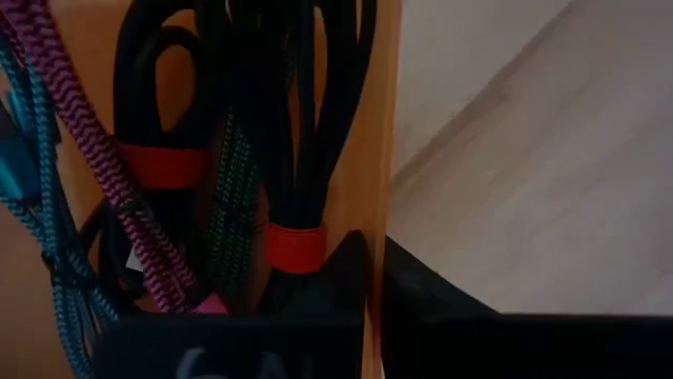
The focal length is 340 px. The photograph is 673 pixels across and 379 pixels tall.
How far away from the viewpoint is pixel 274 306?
0.381 feet

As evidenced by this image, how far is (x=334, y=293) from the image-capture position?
66 mm

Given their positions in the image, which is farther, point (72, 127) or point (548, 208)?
point (548, 208)

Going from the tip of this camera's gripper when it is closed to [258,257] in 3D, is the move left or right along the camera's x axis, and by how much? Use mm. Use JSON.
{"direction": "left", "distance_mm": 43}

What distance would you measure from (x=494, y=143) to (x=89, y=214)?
0.167 m

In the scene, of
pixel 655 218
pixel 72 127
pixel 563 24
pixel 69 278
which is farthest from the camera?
pixel 655 218

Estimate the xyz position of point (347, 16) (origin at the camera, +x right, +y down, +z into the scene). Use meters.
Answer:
(0.003, -0.054, 0.103)

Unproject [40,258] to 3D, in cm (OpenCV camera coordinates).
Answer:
(-12.3, 2.7, 13.9)

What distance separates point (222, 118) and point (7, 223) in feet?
0.323

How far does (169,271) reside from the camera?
0.116 m

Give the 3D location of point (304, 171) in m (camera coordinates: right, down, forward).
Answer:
(-0.011, -0.007, 0.111)

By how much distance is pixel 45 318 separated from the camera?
0.145 m

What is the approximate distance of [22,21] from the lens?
92 mm

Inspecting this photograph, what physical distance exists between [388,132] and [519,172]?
0.215 ft

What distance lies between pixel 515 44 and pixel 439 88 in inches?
1.48

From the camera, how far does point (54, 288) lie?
12.2 centimetres

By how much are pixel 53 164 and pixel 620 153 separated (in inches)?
9.21

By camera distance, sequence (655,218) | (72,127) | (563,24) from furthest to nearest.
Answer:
(655,218) > (563,24) > (72,127)

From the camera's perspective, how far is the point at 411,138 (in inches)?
5.77

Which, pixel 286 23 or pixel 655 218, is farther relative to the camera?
pixel 655 218

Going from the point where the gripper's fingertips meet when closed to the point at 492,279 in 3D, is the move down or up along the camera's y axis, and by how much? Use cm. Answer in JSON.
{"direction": "down", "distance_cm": 2.4}

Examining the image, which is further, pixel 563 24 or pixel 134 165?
pixel 563 24

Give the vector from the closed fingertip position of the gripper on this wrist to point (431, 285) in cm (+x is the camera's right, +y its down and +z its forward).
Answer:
(0.9, 0.0, -3.9)

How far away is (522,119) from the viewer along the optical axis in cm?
15.0

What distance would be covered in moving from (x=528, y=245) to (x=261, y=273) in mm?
127

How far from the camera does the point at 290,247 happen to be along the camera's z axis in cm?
11.1

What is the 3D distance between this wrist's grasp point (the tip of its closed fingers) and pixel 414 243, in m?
0.055
